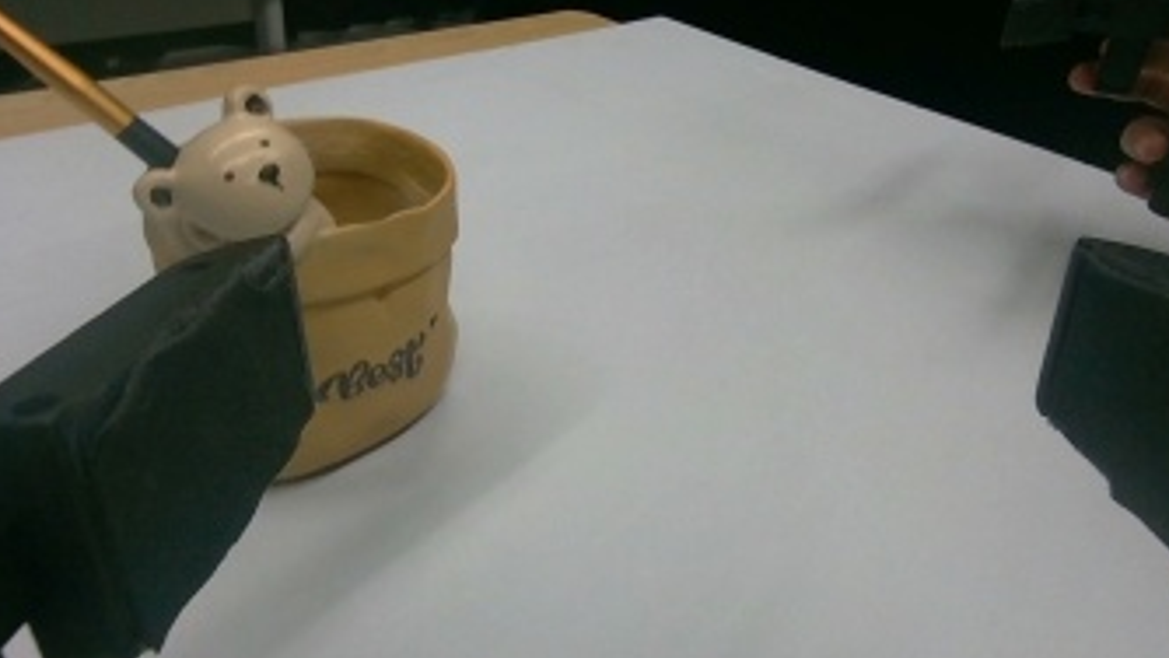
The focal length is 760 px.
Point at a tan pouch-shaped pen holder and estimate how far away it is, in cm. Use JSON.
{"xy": [376, 267], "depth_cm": 18.7}
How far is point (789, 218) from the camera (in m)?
0.400
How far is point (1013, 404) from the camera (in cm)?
29.4
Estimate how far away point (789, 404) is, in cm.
27.3
